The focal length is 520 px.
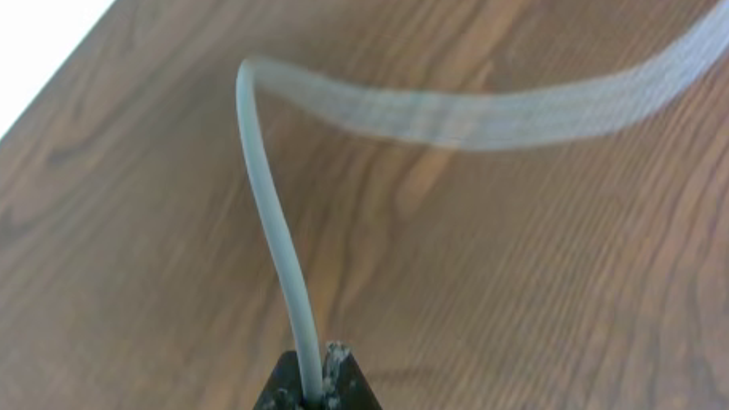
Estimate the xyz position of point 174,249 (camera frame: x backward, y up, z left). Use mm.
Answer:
(-355, -32, 135)

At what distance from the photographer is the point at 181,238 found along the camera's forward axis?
0.357 metres

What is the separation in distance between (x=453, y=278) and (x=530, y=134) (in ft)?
0.335

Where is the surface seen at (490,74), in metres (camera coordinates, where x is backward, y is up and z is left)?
(-0.355, 0.086, -0.082)

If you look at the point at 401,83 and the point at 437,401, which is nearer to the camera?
the point at 437,401

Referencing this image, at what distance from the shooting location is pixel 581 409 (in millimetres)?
273

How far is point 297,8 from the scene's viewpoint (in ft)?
1.351

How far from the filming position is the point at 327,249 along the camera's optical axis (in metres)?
0.332

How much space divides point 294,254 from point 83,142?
0.221m

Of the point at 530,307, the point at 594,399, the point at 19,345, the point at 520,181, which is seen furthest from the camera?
the point at 19,345

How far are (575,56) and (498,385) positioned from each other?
8.24 inches

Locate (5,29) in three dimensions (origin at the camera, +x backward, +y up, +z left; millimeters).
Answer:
(-394, 145, 294)

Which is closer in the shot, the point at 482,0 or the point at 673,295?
the point at 673,295

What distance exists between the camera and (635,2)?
0.351 m

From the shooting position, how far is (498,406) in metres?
0.281

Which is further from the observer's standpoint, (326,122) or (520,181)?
(326,122)

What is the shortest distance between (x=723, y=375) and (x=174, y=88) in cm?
39.8

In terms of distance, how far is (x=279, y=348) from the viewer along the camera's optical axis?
1.031ft

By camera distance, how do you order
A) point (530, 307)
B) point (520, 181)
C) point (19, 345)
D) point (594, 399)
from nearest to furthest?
point (594, 399)
point (530, 307)
point (520, 181)
point (19, 345)

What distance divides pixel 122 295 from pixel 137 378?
6.1cm

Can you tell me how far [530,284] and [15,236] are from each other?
38.5 centimetres

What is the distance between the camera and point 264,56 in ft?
1.318

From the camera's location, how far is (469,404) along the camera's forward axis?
0.284 m
